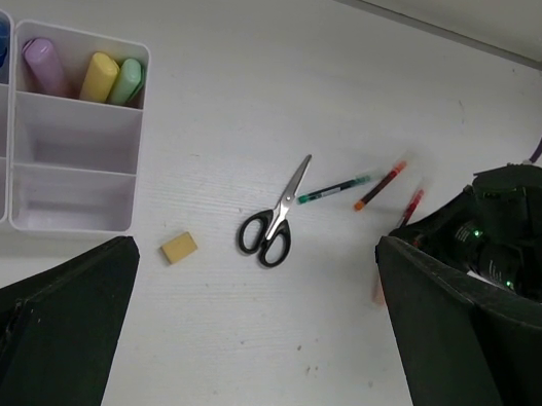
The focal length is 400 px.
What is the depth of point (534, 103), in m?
0.748
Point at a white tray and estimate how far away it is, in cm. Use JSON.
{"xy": [65, 153], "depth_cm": 40.1}
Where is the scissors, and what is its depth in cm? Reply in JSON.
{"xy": [275, 226], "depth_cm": 47.8}
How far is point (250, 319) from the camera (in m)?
0.450
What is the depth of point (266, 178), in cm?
49.3
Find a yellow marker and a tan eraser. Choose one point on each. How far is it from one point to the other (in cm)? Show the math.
Yellow marker: at (103, 69), depth ≈ 32.4 cm
Tan eraser: at (177, 249), depth ≈ 42.3 cm
Gap in the image plane ≈ 16.2 cm
Depth gap = 42.3 − 32.4 = 9.9 cm
Total distance = √(gap in the image plane² + depth gap²) = √(16.2² + 9.9²) = 19.0 cm
